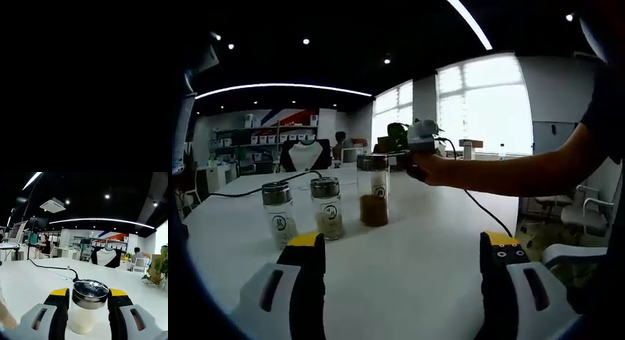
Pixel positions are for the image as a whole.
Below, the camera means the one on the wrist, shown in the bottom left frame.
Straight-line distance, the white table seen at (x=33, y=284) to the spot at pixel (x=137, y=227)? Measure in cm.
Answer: 513.0cm
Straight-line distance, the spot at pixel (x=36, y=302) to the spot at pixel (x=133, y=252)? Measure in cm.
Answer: 503.6cm
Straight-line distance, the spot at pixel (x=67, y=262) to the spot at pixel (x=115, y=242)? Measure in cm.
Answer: 448.1cm
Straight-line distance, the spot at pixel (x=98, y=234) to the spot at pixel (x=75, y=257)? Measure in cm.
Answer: 252.3cm
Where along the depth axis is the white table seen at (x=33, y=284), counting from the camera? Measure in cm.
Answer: 24.6cm
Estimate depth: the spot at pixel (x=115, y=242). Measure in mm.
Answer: 4526mm
